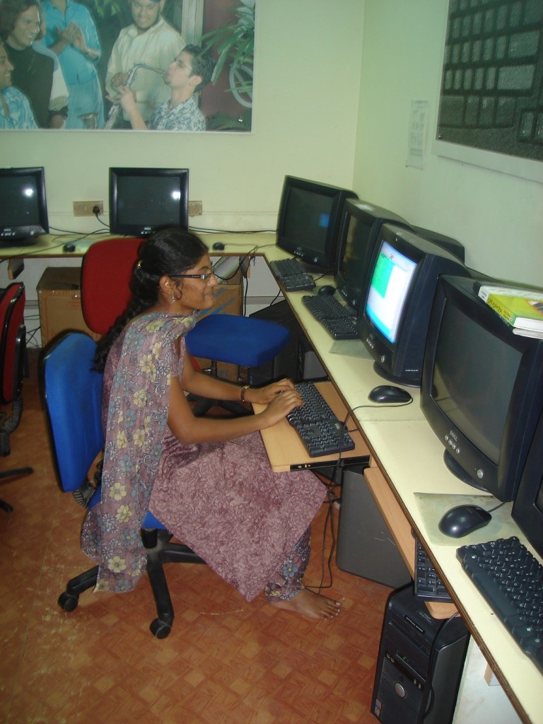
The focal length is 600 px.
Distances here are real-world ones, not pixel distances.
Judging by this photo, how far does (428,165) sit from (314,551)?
166 cm

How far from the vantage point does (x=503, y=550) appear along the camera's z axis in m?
1.14

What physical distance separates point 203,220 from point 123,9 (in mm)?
1219

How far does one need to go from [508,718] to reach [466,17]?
2147mm

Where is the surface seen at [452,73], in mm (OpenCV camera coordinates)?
(684, -1090, 2246)

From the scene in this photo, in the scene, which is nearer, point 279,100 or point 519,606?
point 519,606

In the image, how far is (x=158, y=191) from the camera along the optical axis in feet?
11.2

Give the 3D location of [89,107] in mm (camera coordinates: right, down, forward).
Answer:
(-1048, -1463, 3426)

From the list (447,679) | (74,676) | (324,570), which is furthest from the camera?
(324,570)

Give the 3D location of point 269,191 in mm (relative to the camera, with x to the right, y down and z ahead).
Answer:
(-16, -1080, 3779)

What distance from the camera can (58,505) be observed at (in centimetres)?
248

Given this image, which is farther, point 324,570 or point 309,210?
point 309,210

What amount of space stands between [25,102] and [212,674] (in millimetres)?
3126

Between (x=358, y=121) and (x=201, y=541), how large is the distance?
2842mm

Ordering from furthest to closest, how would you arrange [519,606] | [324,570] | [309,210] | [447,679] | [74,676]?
[309,210] → [324,570] → [74,676] → [447,679] → [519,606]

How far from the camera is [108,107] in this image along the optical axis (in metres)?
3.44

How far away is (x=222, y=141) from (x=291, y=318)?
4.26 ft

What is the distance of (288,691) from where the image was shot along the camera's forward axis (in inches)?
67.2

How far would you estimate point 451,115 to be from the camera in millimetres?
2277

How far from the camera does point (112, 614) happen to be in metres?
1.97

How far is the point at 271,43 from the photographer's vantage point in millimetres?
3467

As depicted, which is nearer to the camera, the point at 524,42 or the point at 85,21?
the point at 524,42

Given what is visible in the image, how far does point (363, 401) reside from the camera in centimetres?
174
